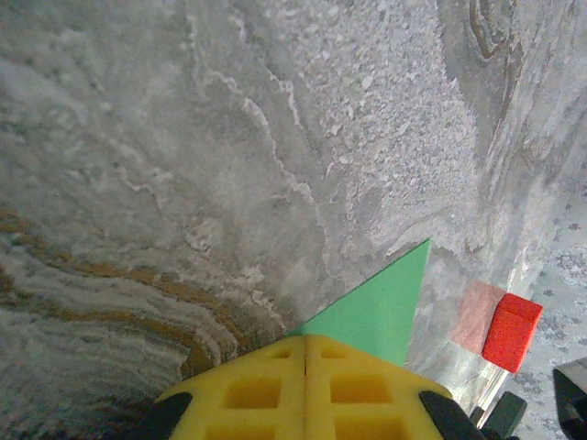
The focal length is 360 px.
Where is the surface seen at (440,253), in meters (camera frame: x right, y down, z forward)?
(0.061, 0.014, 0.153)

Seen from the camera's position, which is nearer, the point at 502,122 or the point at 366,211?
the point at 366,211

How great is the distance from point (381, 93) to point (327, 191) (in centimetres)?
2.7

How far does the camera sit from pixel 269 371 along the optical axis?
71 mm

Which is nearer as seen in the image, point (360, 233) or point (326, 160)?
point (326, 160)

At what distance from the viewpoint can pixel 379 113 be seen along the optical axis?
8.6 cm

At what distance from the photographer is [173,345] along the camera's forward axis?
2.47 inches

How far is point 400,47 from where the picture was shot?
3.29 inches

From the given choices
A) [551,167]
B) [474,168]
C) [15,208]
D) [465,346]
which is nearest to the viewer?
[15,208]

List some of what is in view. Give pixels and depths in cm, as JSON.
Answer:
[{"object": "red block", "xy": [511, 331], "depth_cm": 30.7}]

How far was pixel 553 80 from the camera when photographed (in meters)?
0.202

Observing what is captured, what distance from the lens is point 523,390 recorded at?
0.639 meters

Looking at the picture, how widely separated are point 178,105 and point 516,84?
161 millimetres

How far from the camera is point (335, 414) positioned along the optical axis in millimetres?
57

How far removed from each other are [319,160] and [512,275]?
30.9 centimetres

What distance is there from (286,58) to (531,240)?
0.358 meters

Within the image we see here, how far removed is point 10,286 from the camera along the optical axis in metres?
0.042

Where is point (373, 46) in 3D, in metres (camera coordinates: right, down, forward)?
(0.016, -0.037, 0.076)
